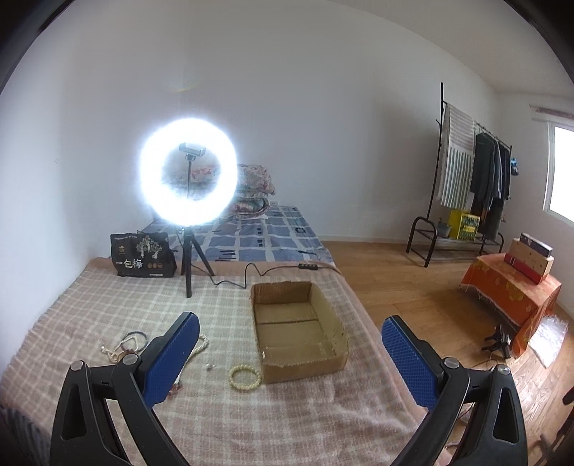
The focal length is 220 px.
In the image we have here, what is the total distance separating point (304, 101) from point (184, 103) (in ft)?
3.271

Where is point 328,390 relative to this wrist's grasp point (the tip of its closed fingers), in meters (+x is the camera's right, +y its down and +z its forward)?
(0.074, 0.230, 0.222)

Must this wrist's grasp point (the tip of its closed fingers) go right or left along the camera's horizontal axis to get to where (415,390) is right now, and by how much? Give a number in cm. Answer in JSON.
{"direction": "right", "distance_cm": 5.0}

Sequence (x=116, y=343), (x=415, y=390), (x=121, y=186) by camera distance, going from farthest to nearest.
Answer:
(x=121, y=186) → (x=116, y=343) → (x=415, y=390)

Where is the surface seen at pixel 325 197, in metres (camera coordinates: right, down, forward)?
(0.320, -0.449, 1.880)

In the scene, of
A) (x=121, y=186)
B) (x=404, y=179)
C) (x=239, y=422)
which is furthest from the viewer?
(x=404, y=179)

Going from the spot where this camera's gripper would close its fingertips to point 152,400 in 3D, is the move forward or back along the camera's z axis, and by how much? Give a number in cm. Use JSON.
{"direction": "back", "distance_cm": 7.4}

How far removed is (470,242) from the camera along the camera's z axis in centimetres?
178.2

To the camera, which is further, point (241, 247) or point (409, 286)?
point (409, 286)

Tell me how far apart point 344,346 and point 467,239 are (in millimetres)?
2188

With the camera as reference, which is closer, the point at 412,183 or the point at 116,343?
the point at 116,343

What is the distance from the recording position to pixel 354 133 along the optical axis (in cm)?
167.0

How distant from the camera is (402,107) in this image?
5.189 feet

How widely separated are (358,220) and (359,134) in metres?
0.800

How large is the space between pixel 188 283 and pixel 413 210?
219.7cm

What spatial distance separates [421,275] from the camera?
1.528 m

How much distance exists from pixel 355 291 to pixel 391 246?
1.042 metres

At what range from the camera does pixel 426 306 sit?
3.762 feet

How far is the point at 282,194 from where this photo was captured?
1824mm

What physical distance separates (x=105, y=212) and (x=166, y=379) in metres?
1.025

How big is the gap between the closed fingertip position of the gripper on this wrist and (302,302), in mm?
482

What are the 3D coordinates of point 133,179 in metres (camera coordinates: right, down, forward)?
(-0.835, -0.376, 0.928)

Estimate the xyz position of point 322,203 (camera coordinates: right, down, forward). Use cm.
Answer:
(29.7, -40.4, 189.8)

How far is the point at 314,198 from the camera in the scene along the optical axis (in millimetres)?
1869

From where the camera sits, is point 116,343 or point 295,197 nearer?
point 116,343

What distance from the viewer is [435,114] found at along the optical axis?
1614mm

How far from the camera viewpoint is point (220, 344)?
0.434m
